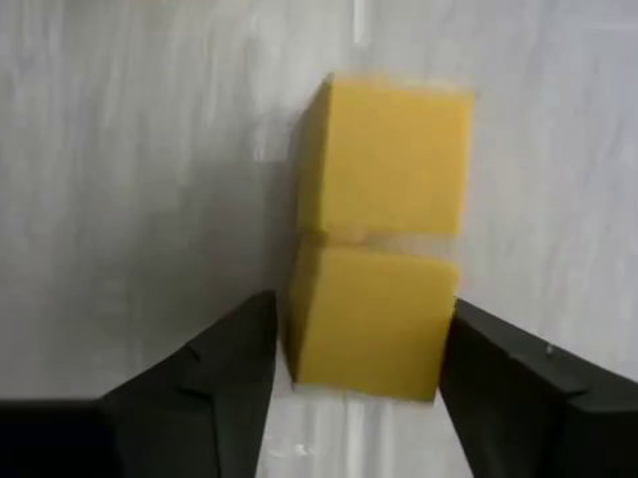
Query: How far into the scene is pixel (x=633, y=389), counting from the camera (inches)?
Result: about 2.5 inches
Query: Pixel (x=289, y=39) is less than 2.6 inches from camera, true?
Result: no
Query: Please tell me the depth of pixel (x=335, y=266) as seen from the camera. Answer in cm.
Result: about 8.1 centimetres
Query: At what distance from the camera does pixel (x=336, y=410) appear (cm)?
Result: about 11.7 centimetres
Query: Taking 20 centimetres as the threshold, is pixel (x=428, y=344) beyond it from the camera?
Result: no
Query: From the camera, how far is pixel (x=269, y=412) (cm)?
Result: about 11.4 centimetres
